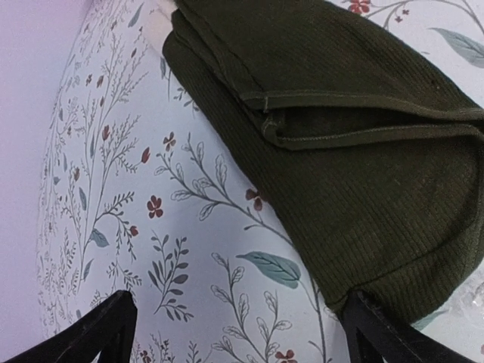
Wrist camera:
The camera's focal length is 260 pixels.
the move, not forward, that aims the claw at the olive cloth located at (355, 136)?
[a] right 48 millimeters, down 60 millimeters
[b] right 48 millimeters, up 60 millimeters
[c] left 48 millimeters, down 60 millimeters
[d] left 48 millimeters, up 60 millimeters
[b]
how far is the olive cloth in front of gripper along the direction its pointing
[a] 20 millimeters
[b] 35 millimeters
[b]
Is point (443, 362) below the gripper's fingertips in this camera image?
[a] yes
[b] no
[a]
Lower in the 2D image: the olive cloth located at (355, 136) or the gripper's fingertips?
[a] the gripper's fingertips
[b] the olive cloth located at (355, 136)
[a]
